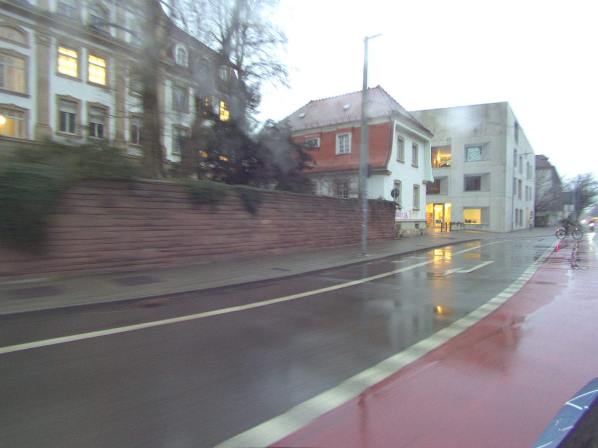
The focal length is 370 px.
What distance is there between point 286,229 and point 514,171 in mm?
39133

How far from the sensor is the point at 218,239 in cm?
1184

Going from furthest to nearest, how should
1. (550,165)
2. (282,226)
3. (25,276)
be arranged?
(550,165) > (282,226) > (25,276)

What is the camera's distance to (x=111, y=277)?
340 inches

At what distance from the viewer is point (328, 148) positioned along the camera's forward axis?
89.5ft

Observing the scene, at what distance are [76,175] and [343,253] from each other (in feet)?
32.4

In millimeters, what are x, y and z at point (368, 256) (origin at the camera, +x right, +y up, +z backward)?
(2672, -1193, -14456)

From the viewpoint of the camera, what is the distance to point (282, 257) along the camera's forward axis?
13.0m

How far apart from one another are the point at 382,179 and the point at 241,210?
1421 cm

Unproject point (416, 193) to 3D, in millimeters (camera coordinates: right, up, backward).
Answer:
(9331, 2341, -29944)

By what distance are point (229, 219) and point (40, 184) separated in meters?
5.48

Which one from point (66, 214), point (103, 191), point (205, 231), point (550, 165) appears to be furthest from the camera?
point (550, 165)

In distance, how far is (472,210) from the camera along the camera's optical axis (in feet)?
161

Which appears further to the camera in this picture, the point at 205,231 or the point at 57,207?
the point at 205,231

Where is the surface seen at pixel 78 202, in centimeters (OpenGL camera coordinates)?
(-535, 51, -872)

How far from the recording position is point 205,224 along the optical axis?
37.5ft

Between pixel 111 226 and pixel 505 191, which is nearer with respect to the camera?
pixel 111 226

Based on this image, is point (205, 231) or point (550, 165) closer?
point (205, 231)

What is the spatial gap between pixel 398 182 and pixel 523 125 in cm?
3210

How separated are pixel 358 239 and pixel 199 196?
10722 mm

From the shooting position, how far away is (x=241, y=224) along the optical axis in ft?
41.5

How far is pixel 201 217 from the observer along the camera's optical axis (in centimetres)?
1131

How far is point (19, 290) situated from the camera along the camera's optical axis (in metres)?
7.04
